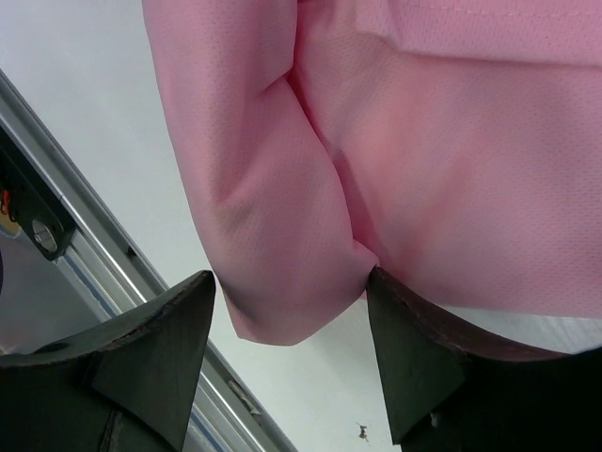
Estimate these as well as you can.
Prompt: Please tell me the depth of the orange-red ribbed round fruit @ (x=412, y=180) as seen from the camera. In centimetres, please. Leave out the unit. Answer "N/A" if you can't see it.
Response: N/A

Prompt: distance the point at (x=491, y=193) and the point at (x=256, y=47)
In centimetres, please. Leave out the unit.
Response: 8.4

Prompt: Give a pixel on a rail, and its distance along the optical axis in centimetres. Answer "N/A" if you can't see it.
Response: (x=114, y=255), 28.7 cm

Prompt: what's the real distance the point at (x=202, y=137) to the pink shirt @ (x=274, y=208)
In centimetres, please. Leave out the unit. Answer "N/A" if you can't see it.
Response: 3.2

